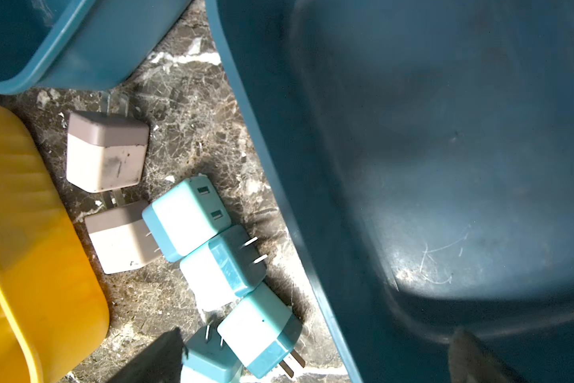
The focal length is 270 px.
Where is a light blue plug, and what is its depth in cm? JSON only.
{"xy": [187, 216], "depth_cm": 17.7}
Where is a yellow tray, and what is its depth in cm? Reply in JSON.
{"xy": [33, 324], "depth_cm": 18.5}
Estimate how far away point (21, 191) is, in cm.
20.7
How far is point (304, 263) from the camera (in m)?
0.113
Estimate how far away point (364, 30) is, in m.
0.151
